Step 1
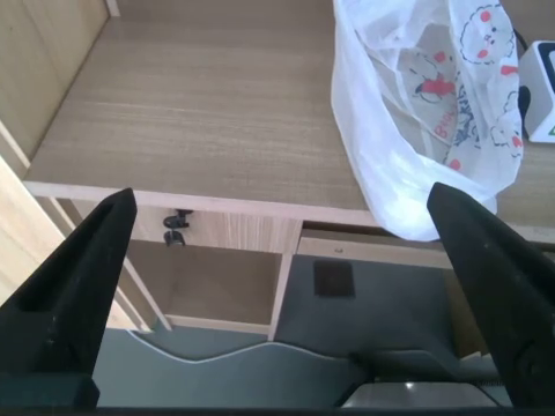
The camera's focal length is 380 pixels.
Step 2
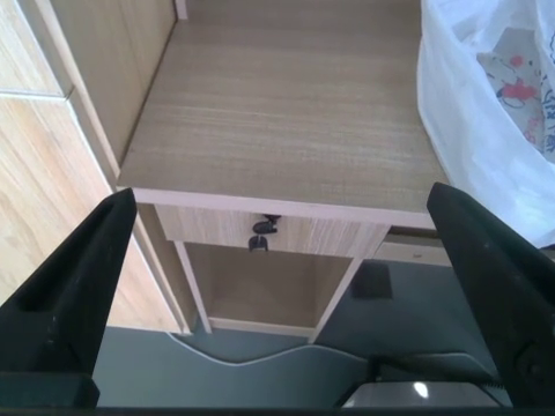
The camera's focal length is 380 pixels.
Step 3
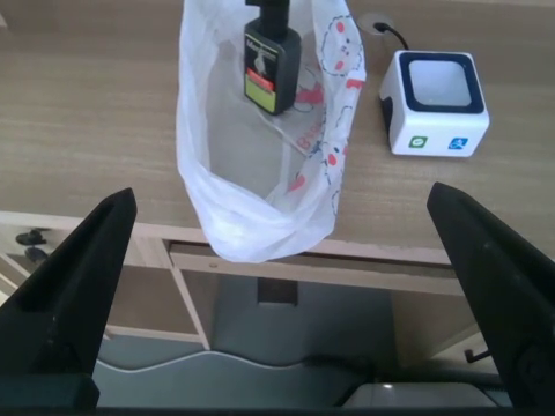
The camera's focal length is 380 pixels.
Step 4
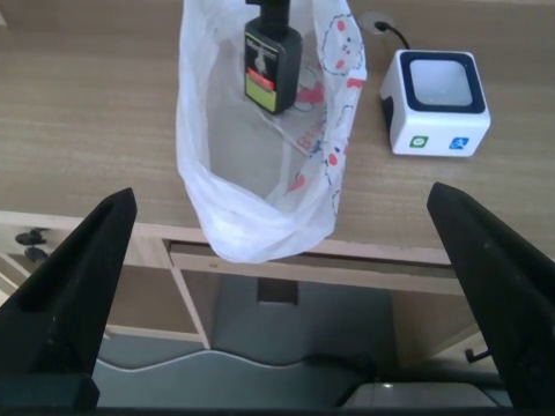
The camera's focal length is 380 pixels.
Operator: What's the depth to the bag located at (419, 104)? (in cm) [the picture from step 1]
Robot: 51.3 cm.
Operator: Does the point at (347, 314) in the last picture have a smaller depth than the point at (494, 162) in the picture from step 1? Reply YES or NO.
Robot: NO.
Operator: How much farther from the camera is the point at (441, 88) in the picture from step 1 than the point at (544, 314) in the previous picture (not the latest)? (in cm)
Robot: 44.7 cm.
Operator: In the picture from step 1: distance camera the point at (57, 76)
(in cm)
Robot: 45.8 cm.
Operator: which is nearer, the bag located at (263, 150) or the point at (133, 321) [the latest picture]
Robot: The bag located at (263, 150).
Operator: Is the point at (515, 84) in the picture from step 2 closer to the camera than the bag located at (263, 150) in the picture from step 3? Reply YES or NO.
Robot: NO.
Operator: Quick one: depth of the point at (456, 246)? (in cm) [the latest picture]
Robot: 11.9 cm.
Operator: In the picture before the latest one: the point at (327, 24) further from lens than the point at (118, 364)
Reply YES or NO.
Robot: NO.
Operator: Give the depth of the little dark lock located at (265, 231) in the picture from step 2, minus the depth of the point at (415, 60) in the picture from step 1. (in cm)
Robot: -10.3 cm.
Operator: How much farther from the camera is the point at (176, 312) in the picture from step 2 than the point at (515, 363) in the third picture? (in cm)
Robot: 74.1 cm.
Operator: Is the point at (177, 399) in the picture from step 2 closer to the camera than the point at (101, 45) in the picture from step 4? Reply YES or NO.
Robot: NO.
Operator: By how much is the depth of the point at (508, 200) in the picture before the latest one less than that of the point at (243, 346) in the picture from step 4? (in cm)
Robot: 55.8 cm.
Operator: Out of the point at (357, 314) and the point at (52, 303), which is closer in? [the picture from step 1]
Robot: The point at (52, 303).
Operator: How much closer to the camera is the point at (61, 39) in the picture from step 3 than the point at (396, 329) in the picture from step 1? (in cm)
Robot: 51.3 cm.
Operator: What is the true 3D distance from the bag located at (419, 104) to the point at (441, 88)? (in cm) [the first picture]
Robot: 4.6 cm.
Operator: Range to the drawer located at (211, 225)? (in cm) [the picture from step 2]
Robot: 48.5 cm.
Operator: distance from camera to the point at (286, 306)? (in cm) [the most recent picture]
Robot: 107.1 cm.
